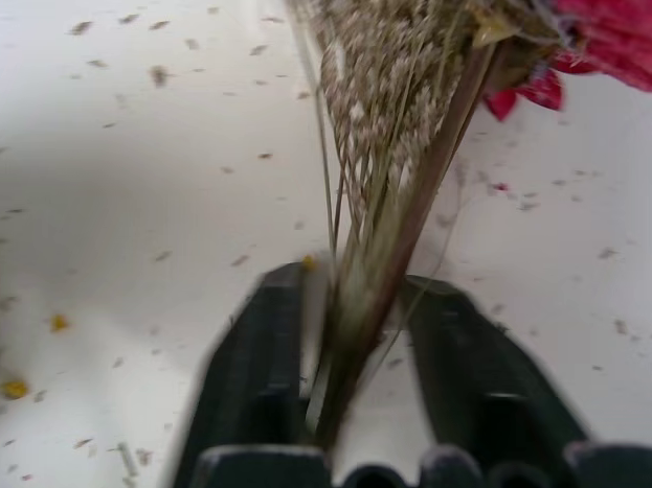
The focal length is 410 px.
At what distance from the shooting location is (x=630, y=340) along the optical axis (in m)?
0.117

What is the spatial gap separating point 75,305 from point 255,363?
0.064m

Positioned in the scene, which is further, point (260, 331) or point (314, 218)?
point (314, 218)

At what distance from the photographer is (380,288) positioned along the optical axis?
0.086 metres

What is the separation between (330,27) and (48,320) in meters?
0.100

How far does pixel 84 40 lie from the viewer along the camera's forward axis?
0.112 m

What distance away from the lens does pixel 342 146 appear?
0.303 ft

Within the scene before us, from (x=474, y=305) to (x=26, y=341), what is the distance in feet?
0.352

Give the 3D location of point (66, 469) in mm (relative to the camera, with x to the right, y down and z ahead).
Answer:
(-64, 56, 99)

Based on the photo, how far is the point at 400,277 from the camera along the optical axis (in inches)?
3.44

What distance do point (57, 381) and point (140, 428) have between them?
2.5cm

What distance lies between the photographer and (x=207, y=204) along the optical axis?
4.31 inches

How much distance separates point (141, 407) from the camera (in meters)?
0.101

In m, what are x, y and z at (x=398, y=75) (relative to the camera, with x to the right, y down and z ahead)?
(0.015, -0.034, 0.084)

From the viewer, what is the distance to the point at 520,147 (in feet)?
0.385

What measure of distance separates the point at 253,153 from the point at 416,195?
50 millimetres

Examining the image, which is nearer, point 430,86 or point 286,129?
point 430,86

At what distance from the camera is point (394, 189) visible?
0.084 metres

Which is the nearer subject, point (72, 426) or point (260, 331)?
point (260, 331)

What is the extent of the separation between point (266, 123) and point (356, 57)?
3.4 centimetres

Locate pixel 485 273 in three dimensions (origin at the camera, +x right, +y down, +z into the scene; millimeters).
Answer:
(43, 8, 113)
